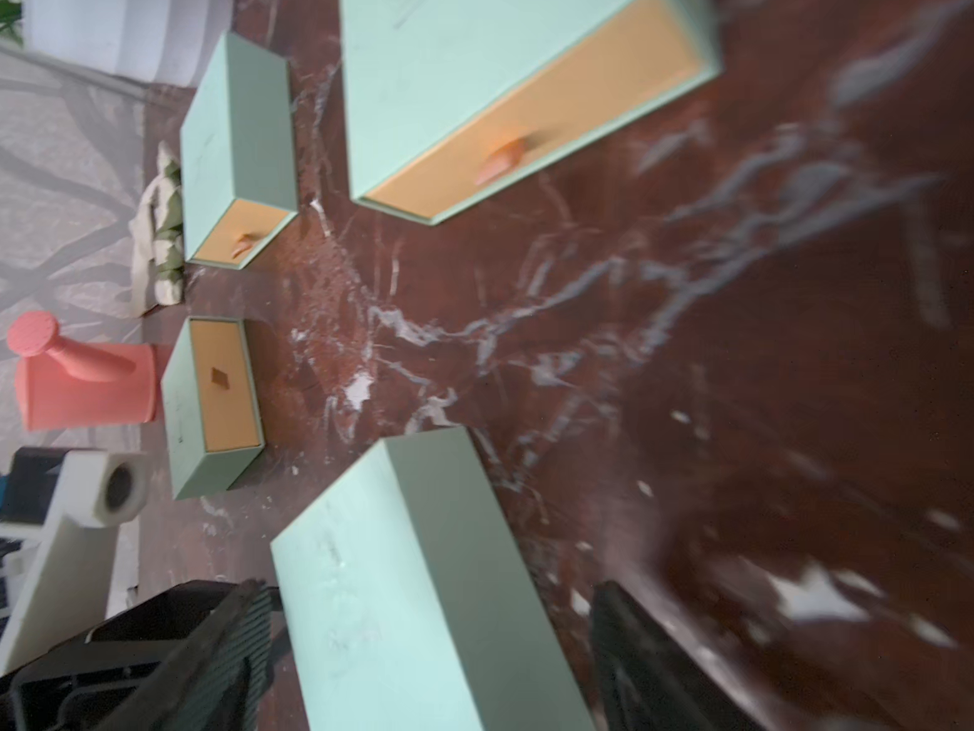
Is the drawer @ x=636, y=59 found on the right side of the jaws from the camera's view? Return a boolean.
True
which direction should the robot hand go, and how much, to face the mint-green drawer-style jewelry box @ x=423, y=635 straight on
No need to be exact.
Left 0.00 metres and down 0.02 metres
To point directly at the drawer @ x=636, y=59, which way does the arm need to shift in the wrist camera view, upward or downward?
Up
how far is the drawer @ x=636, y=59 in front of gripper along the direction its pointing
No need to be exact.
0.04 metres
